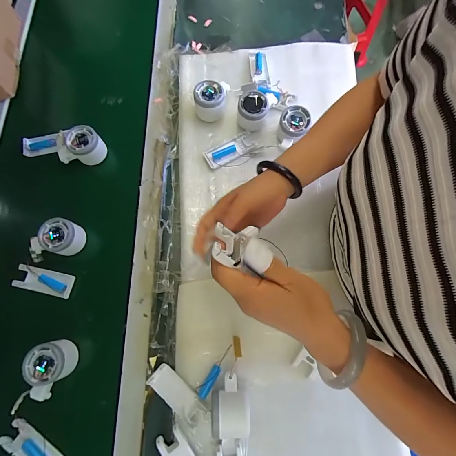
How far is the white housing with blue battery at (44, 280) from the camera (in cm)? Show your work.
Edges: (13, 280), (70, 294)
True size ~ 10.4 cm
Size in pixels = sqrt((70 - 13)**2 + (294 - 280)**2) = 59 px
Focal length ~ 270 px
Depth = focal length * true size / size in pixels = 270 * 10.4 / 59 = 47.6 cm
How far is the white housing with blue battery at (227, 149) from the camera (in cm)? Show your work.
Edges: (208, 165), (254, 141)
True size ~ 10.3 cm
Size in pixels = sqrt((254 - 208)**2 + (165 - 141)**2) = 52 px
Depth = focal length * true size / size in pixels = 270 * 10.3 / 52 = 53.5 cm
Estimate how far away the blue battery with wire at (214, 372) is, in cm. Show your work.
Edges: (230, 344), (199, 398)
True size ~ 9.8 cm
Size in pixels = sqrt((230 - 199)**2 + (398 - 344)**2) = 62 px
Depth = focal length * true size / size in pixels = 270 * 9.8 / 62 = 42.7 cm
